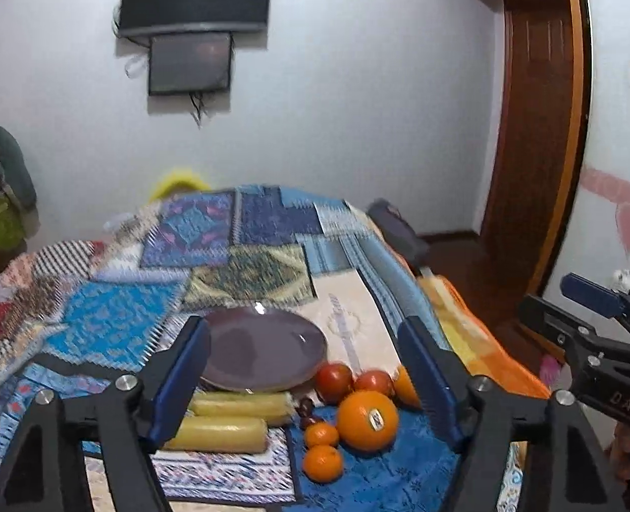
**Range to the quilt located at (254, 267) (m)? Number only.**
0.618

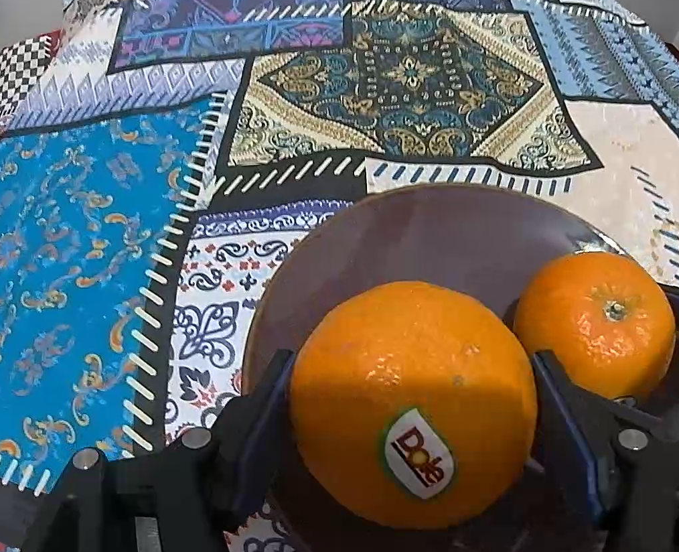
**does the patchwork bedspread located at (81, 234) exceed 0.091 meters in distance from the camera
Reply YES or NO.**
YES

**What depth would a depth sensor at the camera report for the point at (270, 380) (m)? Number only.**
0.101

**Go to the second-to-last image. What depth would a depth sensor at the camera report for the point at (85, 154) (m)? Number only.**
1.169

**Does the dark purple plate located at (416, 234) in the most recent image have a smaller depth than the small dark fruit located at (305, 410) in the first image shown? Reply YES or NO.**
YES

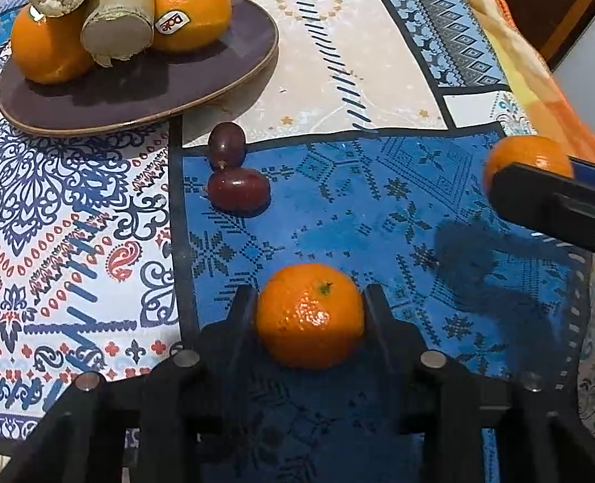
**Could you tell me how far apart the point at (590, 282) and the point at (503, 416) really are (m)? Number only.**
0.148

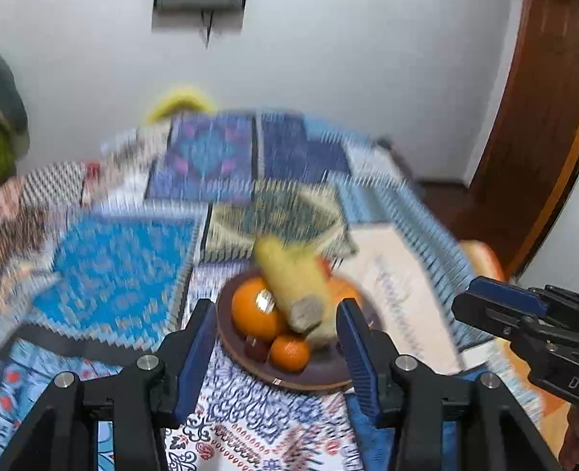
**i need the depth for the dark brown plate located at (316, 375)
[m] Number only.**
0.268

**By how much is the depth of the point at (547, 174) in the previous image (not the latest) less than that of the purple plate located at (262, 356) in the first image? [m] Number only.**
0.317

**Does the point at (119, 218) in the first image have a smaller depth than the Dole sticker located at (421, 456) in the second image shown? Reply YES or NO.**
NO

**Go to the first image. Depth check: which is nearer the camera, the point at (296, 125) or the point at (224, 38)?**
point at (224, 38)

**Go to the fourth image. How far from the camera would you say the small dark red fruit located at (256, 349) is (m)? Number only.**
0.269

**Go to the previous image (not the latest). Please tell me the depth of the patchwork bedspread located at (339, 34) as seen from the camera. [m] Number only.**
0.217

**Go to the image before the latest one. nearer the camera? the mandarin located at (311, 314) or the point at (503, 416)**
point at (503, 416)

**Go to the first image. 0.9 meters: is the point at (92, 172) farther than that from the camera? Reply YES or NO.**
YES

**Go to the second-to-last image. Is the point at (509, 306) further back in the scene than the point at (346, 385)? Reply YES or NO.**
YES

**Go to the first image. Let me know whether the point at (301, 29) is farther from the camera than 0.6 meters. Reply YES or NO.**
YES

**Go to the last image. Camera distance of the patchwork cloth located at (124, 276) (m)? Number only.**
0.337

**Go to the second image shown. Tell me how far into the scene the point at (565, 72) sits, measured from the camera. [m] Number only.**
0.269

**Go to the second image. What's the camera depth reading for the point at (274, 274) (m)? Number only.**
0.159

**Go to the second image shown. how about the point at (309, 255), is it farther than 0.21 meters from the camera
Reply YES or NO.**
NO

